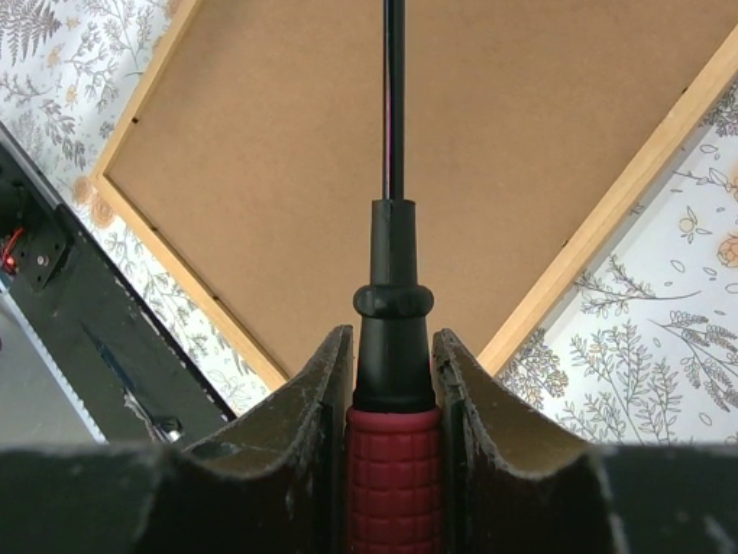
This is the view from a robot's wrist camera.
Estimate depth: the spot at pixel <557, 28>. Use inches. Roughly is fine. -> Measured from the camera, the spot at pixel <557, 28> is 14 in away.
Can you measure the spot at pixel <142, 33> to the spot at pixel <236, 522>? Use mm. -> The vector from the spot at pixel <142, 33> to the spot at pixel <236, 522> has a length of 594 mm.
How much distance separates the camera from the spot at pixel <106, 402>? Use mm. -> The distance between the lens and the spot at pixel <106, 402> is 530 mm.
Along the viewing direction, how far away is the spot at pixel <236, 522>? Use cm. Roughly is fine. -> The range from the camera to the spot at pixel <236, 522> is 5 cm.
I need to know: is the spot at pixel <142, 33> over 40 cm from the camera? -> Yes
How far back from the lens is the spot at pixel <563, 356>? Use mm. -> In this image, the depth of the spot at pixel <563, 356> is roughly 336 mm.
